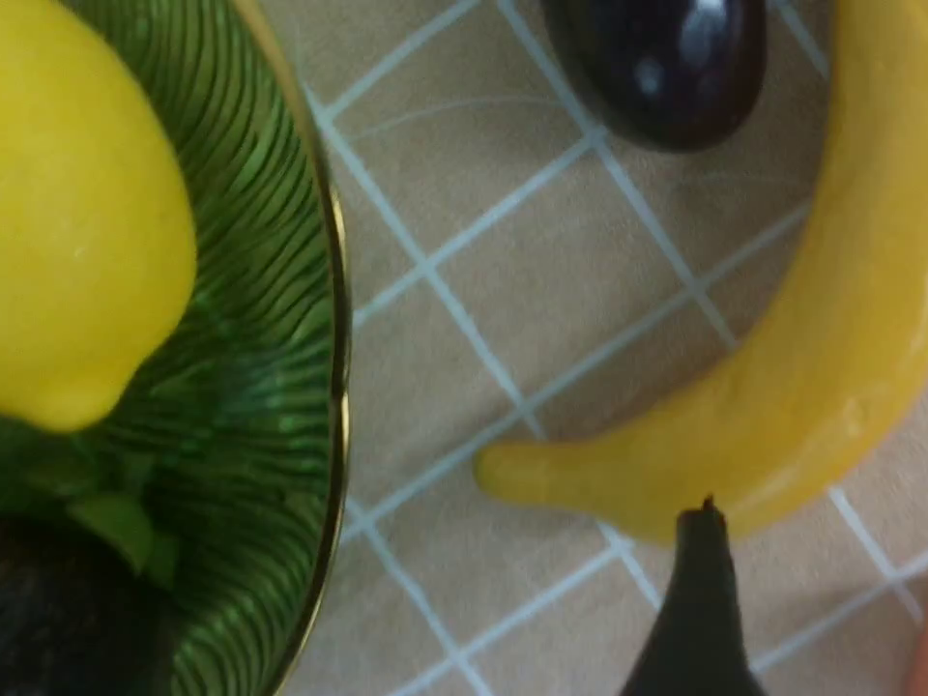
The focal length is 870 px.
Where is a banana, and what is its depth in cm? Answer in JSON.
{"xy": [764, 431], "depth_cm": 17.3}
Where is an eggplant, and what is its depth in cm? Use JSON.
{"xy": [661, 56], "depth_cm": 16.7}
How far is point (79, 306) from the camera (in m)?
0.157
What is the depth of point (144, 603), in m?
0.196
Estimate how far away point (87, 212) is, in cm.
15.3
